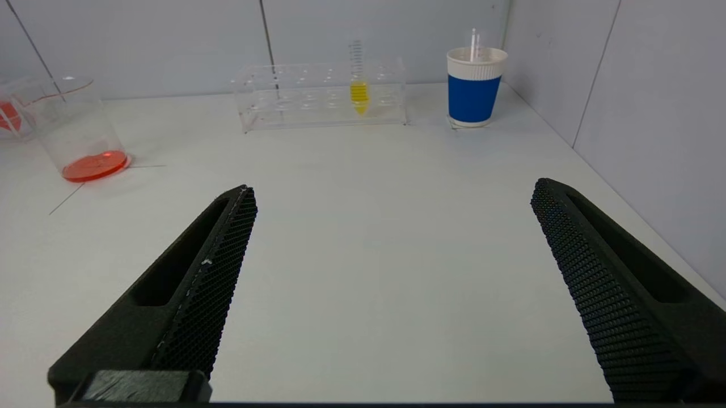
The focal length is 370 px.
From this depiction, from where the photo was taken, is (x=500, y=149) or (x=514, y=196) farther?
(x=500, y=149)

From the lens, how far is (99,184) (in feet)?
1.425

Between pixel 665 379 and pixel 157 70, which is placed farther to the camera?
pixel 157 70

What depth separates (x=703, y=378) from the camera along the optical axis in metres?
0.061

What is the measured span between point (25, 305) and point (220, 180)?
203 mm

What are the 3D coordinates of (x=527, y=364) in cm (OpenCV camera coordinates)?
(10.2, 9.9, 23.2)

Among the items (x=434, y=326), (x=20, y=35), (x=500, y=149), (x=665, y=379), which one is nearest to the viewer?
(x=665, y=379)

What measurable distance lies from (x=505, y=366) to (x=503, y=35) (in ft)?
1.919

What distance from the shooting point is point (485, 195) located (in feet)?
1.256

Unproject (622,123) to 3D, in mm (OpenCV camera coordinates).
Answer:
(257, -86, 367)

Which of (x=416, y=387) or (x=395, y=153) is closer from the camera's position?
(x=416, y=387)

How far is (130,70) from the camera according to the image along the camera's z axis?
25.54 inches

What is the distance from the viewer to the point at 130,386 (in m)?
0.062

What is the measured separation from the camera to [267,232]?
0.348 meters

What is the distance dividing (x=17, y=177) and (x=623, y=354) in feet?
2.045

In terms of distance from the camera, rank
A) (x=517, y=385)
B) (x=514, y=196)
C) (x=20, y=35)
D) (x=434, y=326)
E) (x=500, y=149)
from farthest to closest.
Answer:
(x=20, y=35)
(x=500, y=149)
(x=514, y=196)
(x=434, y=326)
(x=517, y=385)

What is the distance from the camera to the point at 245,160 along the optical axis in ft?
1.530

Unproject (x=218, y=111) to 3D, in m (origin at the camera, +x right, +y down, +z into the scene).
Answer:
(-0.243, -0.160, 0.605)

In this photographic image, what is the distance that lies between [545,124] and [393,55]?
0.285m

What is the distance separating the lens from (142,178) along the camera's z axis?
440 mm

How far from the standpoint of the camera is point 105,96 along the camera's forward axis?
0.677 meters

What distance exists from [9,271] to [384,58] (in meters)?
0.574

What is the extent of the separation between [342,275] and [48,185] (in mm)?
393
